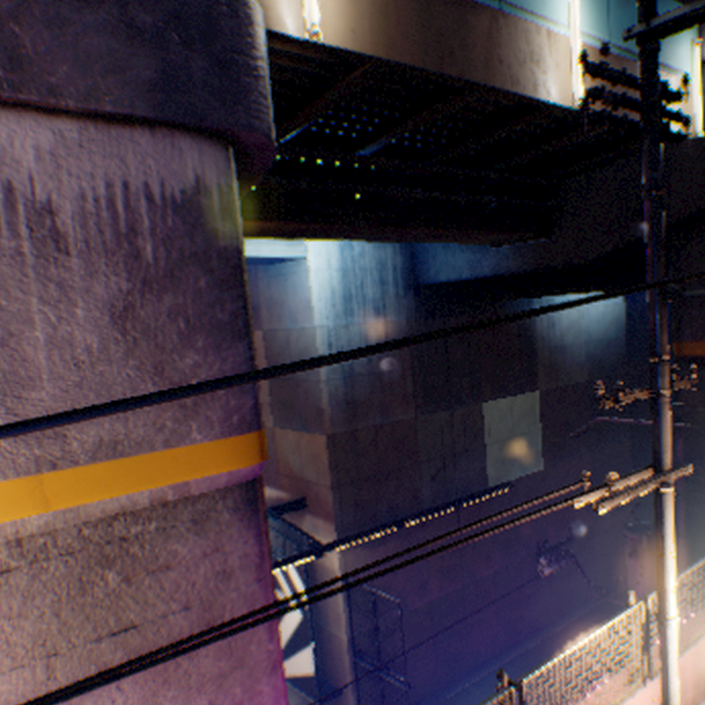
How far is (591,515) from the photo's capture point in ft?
83.3

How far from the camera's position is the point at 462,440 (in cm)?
2130

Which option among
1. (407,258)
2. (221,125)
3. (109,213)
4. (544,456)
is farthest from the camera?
(544,456)

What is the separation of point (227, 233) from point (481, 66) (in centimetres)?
516

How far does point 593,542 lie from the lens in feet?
83.6

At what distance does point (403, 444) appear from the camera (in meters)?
19.9

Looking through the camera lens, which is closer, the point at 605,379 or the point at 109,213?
the point at 109,213

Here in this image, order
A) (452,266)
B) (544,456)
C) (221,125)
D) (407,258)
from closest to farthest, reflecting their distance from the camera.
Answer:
(221,125) < (452,266) < (407,258) < (544,456)

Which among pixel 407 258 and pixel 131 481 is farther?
pixel 407 258

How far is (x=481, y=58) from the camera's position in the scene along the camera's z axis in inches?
374

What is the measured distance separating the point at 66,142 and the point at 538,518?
70.5 ft

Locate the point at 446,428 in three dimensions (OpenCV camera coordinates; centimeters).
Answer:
(313, 249, 2090)

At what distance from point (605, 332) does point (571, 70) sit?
56.5ft

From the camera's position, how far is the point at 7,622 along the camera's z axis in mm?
5527

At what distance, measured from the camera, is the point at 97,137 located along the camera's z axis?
5.93 metres

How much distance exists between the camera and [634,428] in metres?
31.0

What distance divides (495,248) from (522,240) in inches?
34.9

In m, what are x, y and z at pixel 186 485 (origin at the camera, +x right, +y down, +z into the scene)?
(-1.48, 1.25, 6.28)

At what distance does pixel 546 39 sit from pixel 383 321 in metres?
10.3

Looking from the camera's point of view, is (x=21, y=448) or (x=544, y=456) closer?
(x=21, y=448)

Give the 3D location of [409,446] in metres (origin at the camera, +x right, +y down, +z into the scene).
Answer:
(1.85, 2.94, 20.03)

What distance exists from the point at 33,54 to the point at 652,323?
20.2ft

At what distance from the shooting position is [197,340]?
6.35 meters
